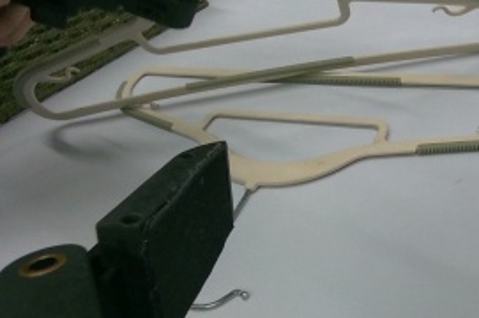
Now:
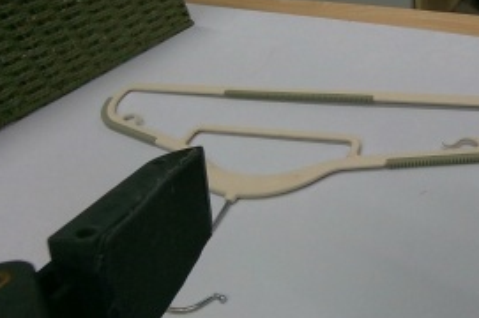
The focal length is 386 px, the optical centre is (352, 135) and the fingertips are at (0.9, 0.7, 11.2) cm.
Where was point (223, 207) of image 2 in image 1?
[243, 196]
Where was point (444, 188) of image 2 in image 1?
out of view
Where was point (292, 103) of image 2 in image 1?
[313, 86]
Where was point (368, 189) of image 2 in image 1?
[398, 178]
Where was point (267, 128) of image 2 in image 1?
[288, 112]
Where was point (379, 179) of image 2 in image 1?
[408, 166]
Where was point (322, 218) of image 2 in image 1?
[349, 208]
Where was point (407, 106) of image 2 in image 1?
[437, 88]
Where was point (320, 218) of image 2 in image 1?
[347, 208]
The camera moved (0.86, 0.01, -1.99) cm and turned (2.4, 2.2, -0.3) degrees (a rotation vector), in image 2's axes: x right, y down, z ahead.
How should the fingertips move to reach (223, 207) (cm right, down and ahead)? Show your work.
In image 1: (243, 196)
Lens distortion: small
Without the rotation = (243, 196) rotated by (-2.4, -2.2, 0.3) degrees = (226, 213)
Disparity in y = 213 - 207 = 6 px, too small to triangulate
Depth ≈ 26.2 cm
Right of the camera = (x - centre x) × depth / focal length = (223 - 352) × 26.2 / 386 = -8.8 cm
Down from the camera = (y - centre y) × depth / focal length = (207 - 135) × 26.2 / 386 = 4.9 cm
Offset = (right, down, depth) - fingertips = (-8.8, 4.9, 26.2) - (0.9, 0.7, 11.2) = (-9.7, 4.2, 15.0) cm
Between the fingers? no
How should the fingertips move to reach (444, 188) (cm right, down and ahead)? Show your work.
In image 1: out of view, so can't triangulate
Depth ≈ 24.9 cm
Right of the camera = (x - centre x) × depth / focal length = (444 - 352) × 24.9 / 386 = 5.9 cm
Down from the camera = (y - centre y) × depth / focal length = (188 - 135) × 24.9 / 386 = 3.4 cm
Offset = (right, down, depth) - fingertips = (5.9, 3.4, 24.9) - (0.9, 0.7, 11.2) = (5.0, 2.7, 13.7) cm
Between the fingers? no
